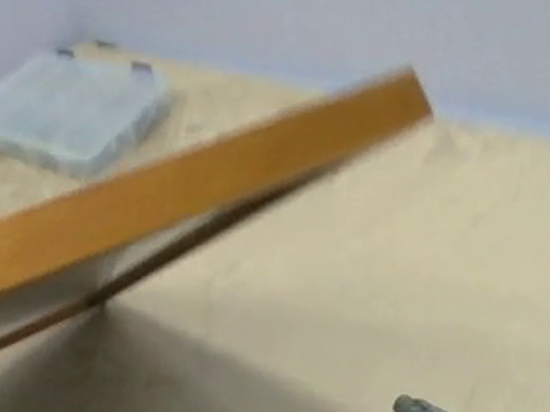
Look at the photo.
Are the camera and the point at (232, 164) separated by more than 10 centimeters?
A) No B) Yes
B) Yes

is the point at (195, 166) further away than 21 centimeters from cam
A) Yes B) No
A) Yes

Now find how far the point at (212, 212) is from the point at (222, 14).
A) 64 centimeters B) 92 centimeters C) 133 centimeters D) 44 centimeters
A) 64 centimeters

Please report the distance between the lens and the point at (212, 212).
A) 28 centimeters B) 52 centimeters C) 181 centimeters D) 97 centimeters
A) 28 centimeters

